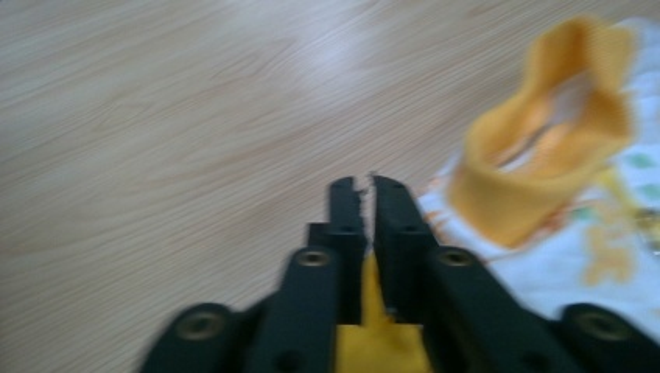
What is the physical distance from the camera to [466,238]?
0.433 feet

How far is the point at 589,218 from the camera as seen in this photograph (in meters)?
0.13

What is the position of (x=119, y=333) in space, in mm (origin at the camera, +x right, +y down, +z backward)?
(-81, 57, -129)

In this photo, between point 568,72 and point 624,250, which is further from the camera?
point 568,72

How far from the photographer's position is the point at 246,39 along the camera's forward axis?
0.22 metres

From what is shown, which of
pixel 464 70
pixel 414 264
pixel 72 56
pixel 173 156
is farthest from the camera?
pixel 72 56

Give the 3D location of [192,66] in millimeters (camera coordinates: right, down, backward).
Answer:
(-87, -76, -211)

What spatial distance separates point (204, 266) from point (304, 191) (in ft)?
0.18

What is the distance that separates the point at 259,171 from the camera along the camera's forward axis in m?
0.17

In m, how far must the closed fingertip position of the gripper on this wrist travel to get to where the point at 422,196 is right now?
0.05

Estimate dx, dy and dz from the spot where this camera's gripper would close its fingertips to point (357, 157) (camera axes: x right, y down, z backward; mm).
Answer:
(4, -22, -55)

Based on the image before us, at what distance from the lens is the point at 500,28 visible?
0.715 feet

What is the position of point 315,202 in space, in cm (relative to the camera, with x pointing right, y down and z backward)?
(-0.7, 0.7, -15.6)

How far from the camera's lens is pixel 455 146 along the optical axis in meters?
0.17

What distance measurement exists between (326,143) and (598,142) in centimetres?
12.3

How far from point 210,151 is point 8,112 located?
0.13 meters

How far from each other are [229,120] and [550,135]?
163 millimetres

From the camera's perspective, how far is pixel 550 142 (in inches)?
6.31

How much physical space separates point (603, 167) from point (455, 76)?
0.09 metres

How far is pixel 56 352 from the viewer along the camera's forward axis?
0.415 feet

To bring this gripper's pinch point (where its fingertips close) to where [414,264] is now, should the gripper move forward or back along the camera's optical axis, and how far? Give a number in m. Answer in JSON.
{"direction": "back", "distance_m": 0.035}

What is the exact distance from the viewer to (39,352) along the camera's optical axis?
0.416ft

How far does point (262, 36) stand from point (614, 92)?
0.20m

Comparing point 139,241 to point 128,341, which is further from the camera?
point 139,241

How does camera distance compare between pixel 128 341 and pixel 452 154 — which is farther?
pixel 452 154

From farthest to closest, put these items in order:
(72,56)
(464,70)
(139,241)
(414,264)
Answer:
1. (72,56)
2. (464,70)
3. (139,241)
4. (414,264)

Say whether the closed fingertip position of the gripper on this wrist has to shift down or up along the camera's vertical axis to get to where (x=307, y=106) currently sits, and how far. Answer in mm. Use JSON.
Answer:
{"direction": "up", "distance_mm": 52}
